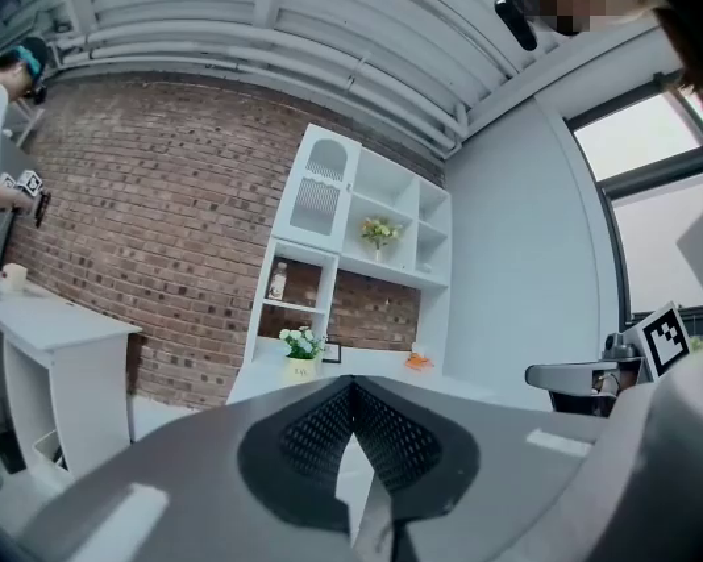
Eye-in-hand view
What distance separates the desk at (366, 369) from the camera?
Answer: 0.946 meters
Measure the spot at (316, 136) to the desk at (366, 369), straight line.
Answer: 1.200 meters
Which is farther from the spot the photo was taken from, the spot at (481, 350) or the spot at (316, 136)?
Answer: the spot at (481, 350)
